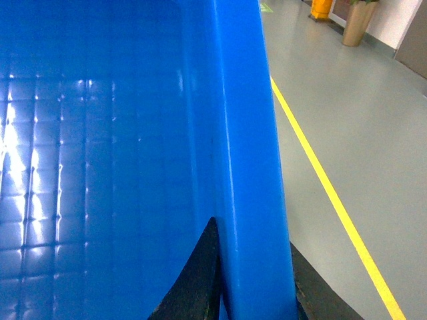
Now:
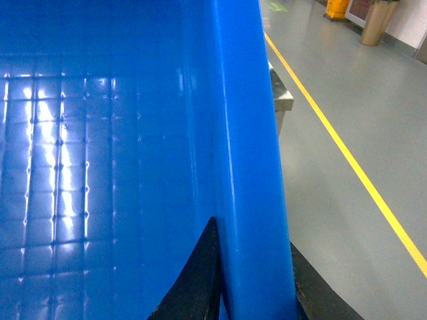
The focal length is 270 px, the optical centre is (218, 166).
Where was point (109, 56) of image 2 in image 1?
out of view
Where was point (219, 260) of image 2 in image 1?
on the gripper
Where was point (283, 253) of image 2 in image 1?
on the gripper
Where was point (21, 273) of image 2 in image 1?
out of view
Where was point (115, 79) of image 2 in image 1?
out of view
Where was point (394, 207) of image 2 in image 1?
[355, 207]
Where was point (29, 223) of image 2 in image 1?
out of view
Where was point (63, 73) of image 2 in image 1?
out of view
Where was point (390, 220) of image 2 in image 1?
[348, 219]
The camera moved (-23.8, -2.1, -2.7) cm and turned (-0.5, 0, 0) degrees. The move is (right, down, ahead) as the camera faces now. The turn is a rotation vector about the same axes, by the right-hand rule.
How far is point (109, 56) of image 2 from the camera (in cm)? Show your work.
Match in image 1: out of view, so can't triangulate
Estimated depth ~ 23.7 cm
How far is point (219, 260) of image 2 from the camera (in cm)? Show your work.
Match in image 1: it moves with the camera, so can't triangulate
Estimated depth ~ 7.2 cm
